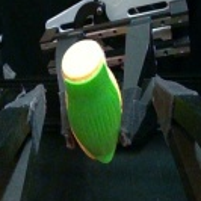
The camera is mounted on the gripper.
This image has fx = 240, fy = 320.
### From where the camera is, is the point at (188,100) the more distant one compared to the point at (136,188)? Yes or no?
No.

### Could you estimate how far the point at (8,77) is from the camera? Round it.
68 centimeters.

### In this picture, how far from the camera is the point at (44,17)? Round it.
67 centimeters.

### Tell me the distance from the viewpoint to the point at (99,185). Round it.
45 centimeters.

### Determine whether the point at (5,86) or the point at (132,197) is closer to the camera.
The point at (132,197).

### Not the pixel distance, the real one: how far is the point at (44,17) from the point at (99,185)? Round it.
40 centimeters.

